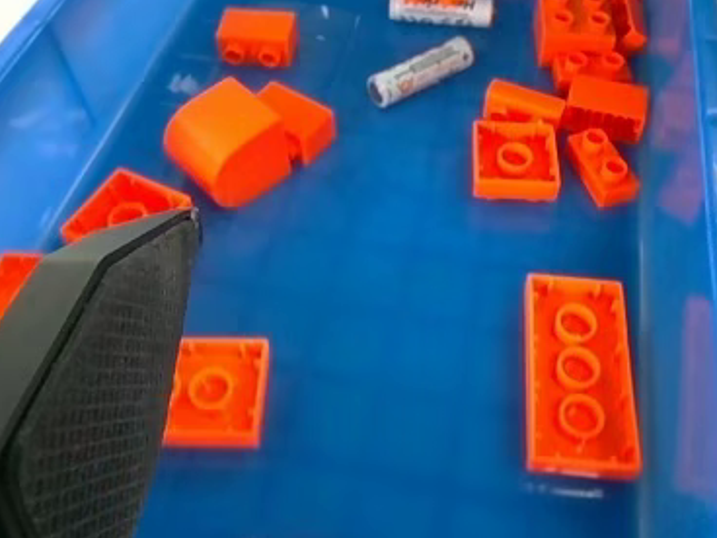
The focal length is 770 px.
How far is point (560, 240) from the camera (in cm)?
25.8
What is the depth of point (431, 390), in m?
0.224
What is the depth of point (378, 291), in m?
0.246
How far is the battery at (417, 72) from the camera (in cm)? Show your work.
Physical size: about 4.5 cm
Endpoints: (370, 95), (471, 48)
Size in the image = sqrt((471 - 370)^2 + (95 - 48)^2) = 111 px
Distance = focal length * physical size / size in the image = 770 * 4.5 / 111 = 31.2 cm
